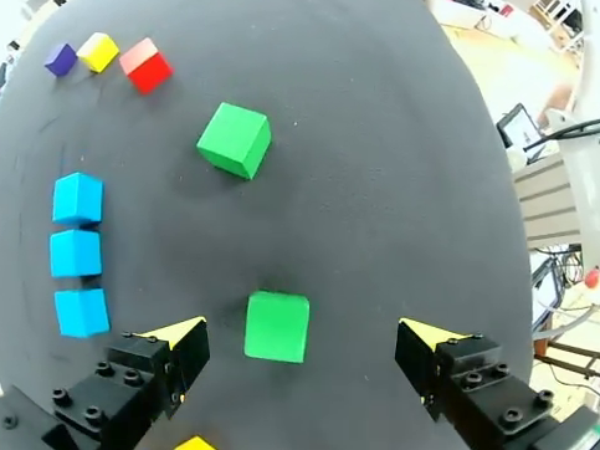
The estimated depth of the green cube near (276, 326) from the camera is 116 mm.
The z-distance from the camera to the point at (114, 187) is 155 mm.
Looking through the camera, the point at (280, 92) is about 166 mm away.
